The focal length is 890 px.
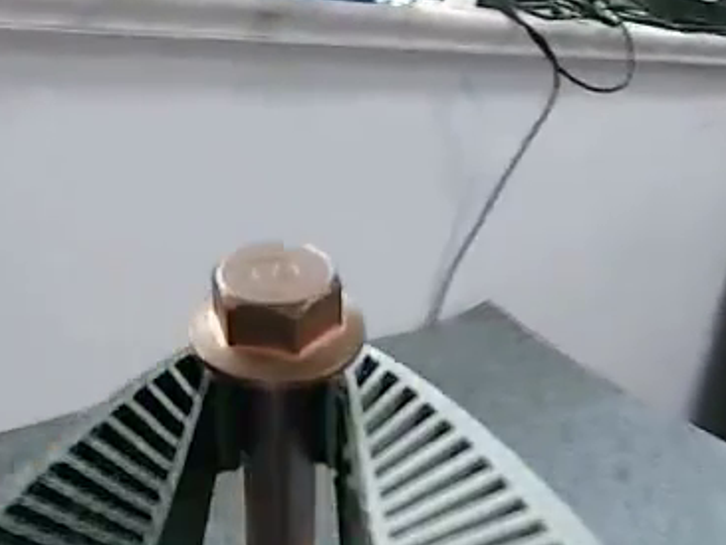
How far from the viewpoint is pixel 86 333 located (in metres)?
0.53

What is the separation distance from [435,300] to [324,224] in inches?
6.63

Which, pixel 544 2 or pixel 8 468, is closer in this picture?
pixel 8 468

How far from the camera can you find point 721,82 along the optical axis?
995mm

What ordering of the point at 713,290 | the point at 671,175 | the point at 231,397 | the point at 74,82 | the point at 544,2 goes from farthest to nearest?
the point at 713,290, the point at 671,175, the point at 544,2, the point at 74,82, the point at 231,397

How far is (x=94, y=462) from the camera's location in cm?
10.0

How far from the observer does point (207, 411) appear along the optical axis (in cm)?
11.5

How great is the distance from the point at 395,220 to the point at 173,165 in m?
0.22

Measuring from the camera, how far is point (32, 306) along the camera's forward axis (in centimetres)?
49.6

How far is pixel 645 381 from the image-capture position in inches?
44.86

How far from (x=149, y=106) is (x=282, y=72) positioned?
97mm

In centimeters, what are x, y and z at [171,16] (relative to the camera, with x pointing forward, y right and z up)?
(46.7, -10.2, 13.7)

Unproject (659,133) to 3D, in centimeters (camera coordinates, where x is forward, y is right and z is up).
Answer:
(94.0, 30.4, 14.4)

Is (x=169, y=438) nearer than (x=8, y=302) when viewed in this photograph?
Yes

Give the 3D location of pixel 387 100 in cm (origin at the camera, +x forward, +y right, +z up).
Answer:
(63.7, 1.8, 12.4)

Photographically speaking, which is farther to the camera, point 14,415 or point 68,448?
point 14,415

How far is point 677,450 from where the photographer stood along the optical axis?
0.65 meters

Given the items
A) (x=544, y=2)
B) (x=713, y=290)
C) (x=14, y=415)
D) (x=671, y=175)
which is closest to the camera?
(x=14, y=415)

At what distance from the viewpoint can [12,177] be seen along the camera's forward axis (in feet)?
1.50

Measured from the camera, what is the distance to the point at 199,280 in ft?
1.89

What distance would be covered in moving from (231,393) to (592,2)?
0.77 meters

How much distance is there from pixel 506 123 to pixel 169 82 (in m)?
0.34

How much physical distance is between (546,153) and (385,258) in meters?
0.20
